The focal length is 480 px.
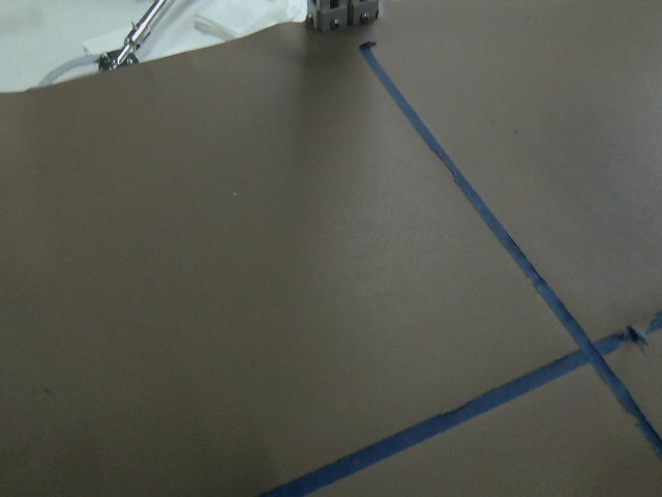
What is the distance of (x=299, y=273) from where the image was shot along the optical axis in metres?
0.34

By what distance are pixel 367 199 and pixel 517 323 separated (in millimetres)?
141

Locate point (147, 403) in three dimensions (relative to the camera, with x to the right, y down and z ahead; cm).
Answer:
(-11.1, 9.1, 29.0)

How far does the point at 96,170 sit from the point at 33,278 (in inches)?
3.93

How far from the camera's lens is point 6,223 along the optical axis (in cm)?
35.7

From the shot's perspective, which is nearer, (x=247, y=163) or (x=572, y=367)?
(x=572, y=367)

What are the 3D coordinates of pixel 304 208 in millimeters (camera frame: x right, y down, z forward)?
(-21, -33, 368)

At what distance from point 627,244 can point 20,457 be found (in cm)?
42.3

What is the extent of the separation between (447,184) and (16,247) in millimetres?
325

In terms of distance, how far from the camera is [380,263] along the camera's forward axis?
34.3 centimetres

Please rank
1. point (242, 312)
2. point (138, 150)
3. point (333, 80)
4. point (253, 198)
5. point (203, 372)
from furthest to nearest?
point (333, 80)
point (138, 150)
point (253, 198)
point (242, 312)
point (203, 372)

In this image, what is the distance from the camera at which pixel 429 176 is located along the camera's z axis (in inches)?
15.22

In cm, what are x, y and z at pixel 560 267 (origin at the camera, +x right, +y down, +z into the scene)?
(16.3, 1.2, 34.4)

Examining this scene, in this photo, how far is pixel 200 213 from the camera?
1.194 feet

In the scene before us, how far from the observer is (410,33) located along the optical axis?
0.48m

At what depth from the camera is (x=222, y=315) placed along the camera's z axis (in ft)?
1.05

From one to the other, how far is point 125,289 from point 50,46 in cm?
47.1

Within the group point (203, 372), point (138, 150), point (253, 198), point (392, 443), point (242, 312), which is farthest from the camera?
point (138, 150)

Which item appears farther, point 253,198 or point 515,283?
point 253,198

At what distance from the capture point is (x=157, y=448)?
27.6 cm

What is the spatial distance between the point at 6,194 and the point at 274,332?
0.24 m

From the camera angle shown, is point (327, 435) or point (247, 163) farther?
point (247, 163)

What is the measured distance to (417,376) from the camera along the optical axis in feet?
0.99
